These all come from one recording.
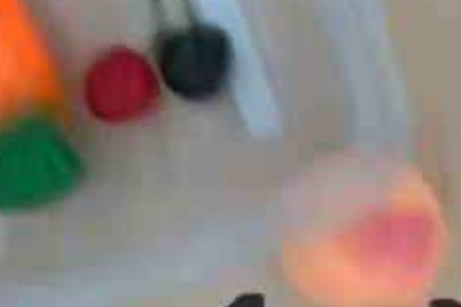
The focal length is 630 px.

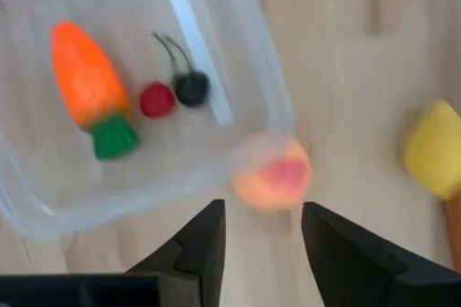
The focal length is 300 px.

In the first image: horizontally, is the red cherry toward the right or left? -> Left
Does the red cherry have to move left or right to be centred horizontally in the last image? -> Right
